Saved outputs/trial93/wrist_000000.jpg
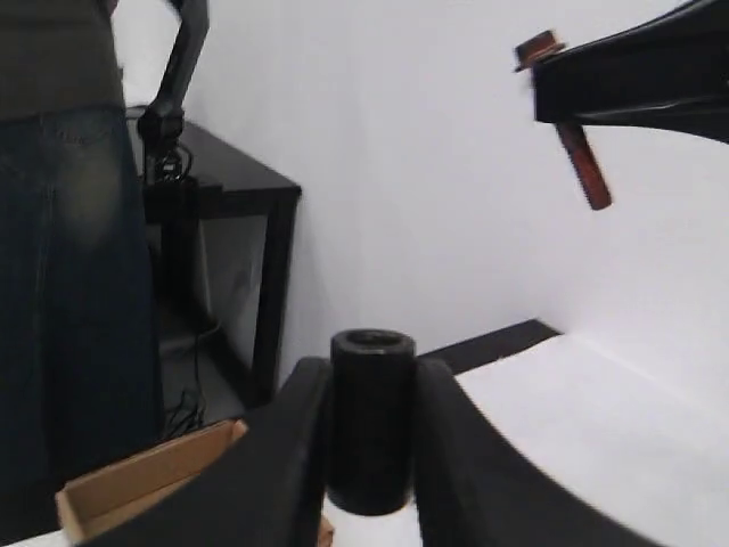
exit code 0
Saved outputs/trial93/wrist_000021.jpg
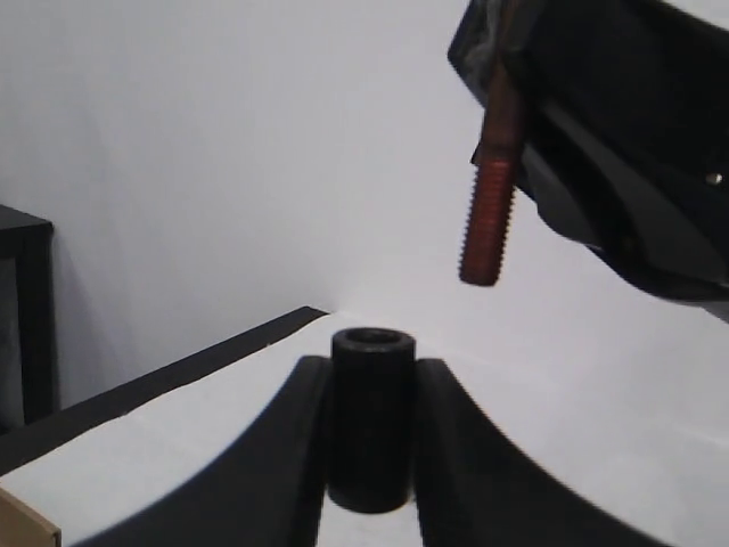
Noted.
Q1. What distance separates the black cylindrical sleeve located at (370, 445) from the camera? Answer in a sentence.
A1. The camera sees the black cylindrical sleeve located at (370, 445) at a depth of 10.9 cm.

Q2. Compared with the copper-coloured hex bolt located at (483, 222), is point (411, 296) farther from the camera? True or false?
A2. true

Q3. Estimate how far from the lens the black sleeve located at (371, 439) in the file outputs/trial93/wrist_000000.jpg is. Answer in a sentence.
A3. From where the picture was taken, the black sleeve located at (371, 439) in the file outputs/trial93/wrist_000000.jpg is about 10.8 cm away.

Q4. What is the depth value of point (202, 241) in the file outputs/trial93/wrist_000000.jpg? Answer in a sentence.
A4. The depth of point (202, 241) in the file outputs/trial93/wrist_000000.jpg is 197.6 cm.

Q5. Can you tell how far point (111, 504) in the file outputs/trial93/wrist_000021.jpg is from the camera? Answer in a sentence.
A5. The depth of point (111, 504) in the file outputs/trial93/wrist_000021.jpg is 47.9 cm.

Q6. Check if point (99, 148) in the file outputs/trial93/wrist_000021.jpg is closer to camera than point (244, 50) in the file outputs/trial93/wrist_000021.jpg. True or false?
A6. false

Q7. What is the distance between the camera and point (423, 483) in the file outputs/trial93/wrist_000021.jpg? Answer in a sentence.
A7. Seen from the camera, point (423, 483) in the file outputs/trial93/wrist_000021.jpg lies at a depth of 10.2 cm.

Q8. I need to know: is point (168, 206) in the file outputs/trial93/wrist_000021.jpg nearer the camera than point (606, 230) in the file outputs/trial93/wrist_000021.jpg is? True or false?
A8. false

